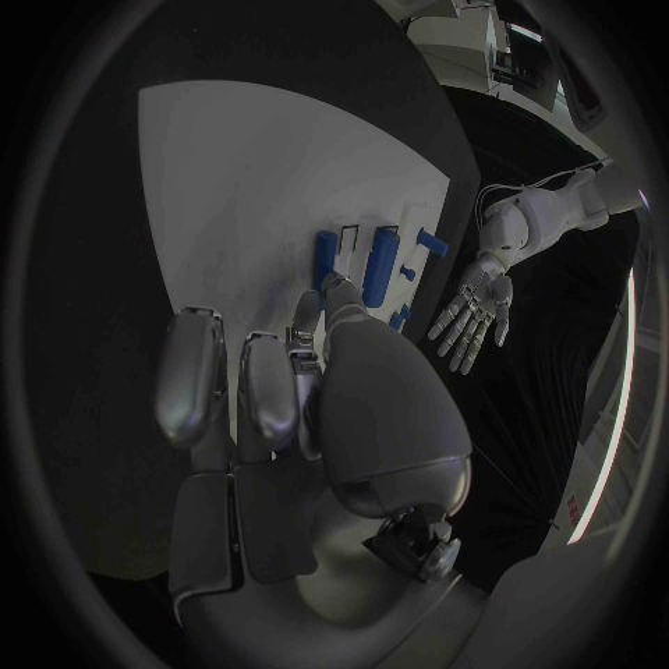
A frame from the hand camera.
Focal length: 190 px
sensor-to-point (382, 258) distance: 6.2 inches
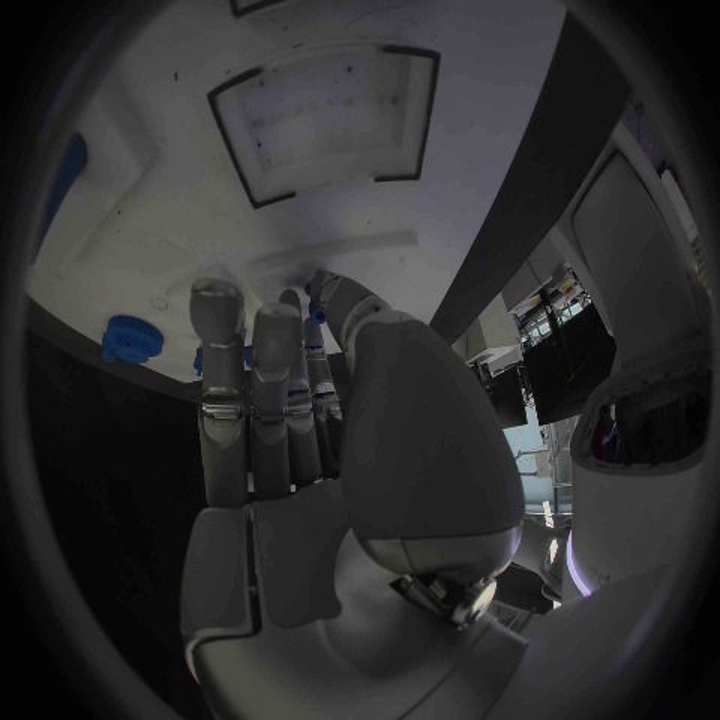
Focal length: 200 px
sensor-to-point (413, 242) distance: 4.5 inches
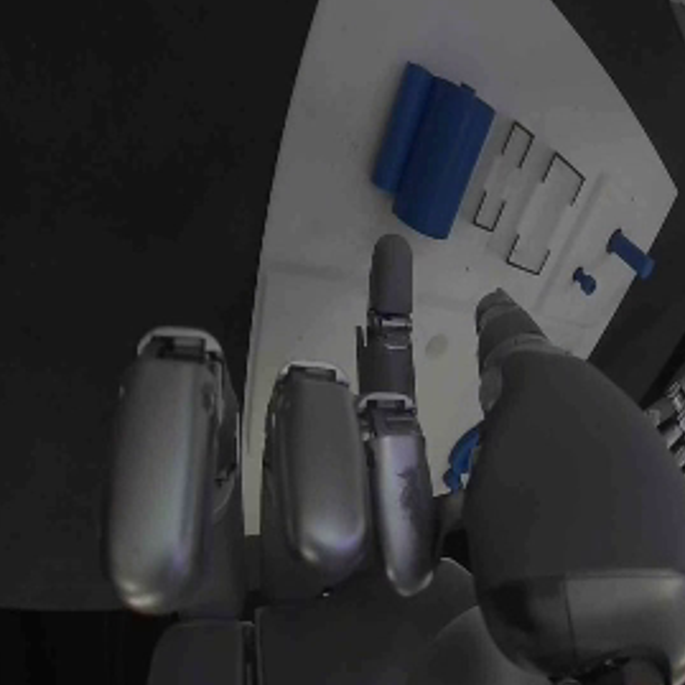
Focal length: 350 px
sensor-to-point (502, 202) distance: 7.3 inches
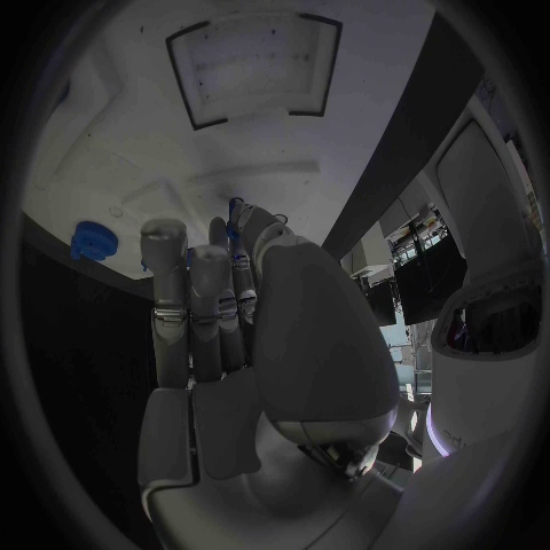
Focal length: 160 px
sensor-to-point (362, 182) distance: 5.3 inches
